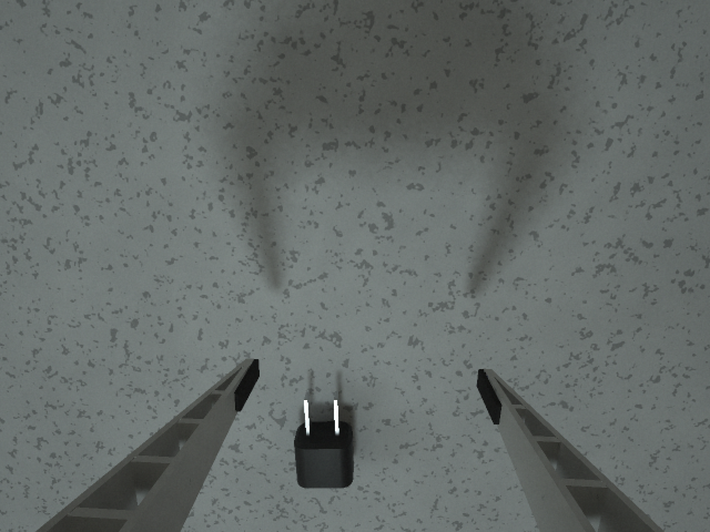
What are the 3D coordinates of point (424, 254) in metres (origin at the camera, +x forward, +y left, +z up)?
(0.161, -0.028, 0.005)

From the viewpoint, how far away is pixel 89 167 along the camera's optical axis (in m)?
0.16

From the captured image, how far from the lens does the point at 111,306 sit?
0.563 ft

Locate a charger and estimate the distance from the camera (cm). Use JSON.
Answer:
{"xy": [324, 451], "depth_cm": 16.7}

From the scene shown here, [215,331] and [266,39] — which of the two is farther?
[215,331]

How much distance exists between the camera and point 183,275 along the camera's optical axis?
0.547 feet

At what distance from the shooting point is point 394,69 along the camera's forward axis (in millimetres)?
144

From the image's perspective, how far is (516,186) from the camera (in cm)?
15.3

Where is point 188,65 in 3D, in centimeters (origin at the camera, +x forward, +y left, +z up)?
(14.6, 6.2, 7.4)

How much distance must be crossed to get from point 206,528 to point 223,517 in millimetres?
12

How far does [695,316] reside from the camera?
16.5cm

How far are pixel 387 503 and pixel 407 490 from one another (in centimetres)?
1.3

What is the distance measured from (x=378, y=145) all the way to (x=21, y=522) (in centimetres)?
26.2

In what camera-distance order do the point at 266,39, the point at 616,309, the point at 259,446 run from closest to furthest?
the point at 266,39
the point at 616,309
the point at 259,446

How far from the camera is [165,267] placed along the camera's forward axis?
166 millimetres

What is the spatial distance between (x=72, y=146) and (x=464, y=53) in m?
0.15

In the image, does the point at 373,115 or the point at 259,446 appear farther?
the point at 259,446

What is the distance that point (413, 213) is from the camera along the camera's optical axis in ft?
0.52
